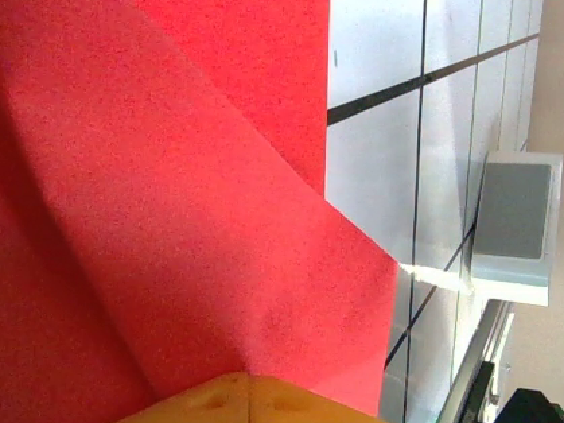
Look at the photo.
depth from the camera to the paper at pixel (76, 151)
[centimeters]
6.2 centimeters.
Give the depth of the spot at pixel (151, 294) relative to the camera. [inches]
3.0 inches.
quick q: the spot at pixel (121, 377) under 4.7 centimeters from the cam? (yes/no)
No.
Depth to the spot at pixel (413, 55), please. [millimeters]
183 millimeters.
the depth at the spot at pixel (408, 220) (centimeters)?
20.4 centimeters.
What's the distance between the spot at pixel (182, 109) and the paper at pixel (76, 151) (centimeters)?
1.8 centimeters.
